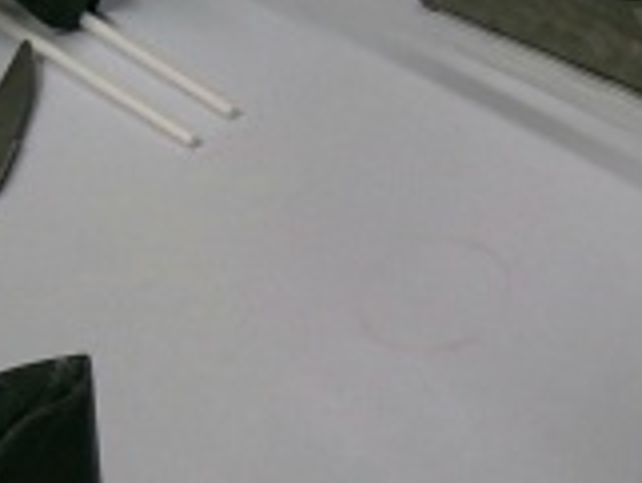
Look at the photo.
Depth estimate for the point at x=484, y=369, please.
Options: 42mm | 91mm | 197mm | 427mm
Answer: 197mm
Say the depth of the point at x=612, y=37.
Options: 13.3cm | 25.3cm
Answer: 25.3cm
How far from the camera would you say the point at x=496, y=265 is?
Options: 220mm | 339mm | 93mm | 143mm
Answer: 220mm
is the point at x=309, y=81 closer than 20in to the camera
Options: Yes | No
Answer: Yes
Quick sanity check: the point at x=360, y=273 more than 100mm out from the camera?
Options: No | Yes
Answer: Yes
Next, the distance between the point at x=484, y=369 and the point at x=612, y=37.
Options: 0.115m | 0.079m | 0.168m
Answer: 0.115m
